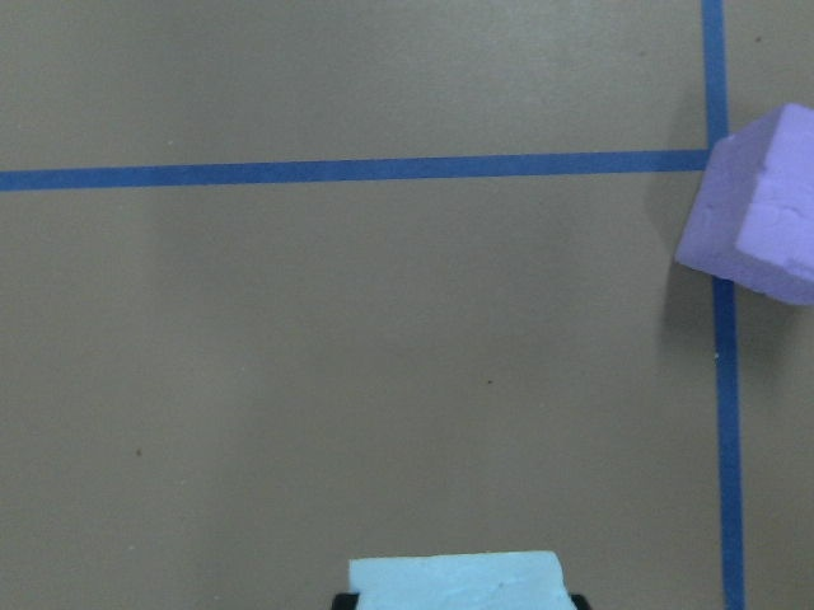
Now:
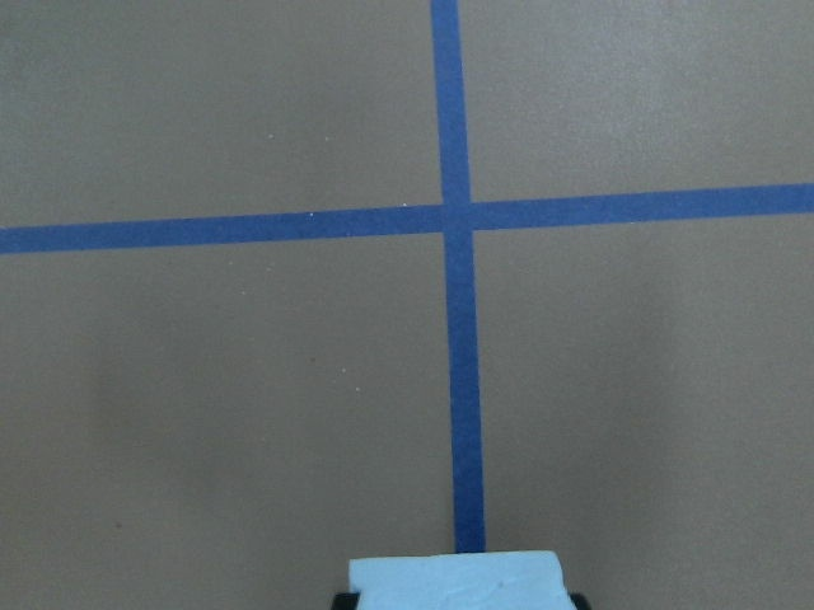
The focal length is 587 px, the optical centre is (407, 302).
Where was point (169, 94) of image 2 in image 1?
out of view
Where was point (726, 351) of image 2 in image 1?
[192, 248]
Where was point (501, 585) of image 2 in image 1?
moved
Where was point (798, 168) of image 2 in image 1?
[249, 121]
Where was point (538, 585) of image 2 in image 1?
moved
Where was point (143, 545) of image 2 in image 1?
out of view
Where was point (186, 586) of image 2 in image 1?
out of view
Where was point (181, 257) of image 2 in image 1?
out of view
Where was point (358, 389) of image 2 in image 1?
out of view
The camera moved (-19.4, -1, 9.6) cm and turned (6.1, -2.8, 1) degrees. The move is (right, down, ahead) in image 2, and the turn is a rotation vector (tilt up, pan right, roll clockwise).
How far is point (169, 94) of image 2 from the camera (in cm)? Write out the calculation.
In image 1: out of view, so can't triangulate
Depth by eye ~ 22.2 cm
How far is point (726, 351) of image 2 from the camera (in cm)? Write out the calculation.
In image 1: (192, 248)
Lens distortion: small
With the camera's turn undone = (192, 248) rotated by (-6.1, 2.8, -1) degrees = (224, 314)
Disparity in x = 224 - 726 = -502 px
Pixels from centre = 224 - 407 = -183 px
Depth = (focal length * move right - pixels from centre * move ahead) / disparity = (587 * (-19.4) - (-183) * 9.6) / (-502) = (-11387.8 - (-1756.8)) / (-502) = -9631 / (-502) = 19.2 cm
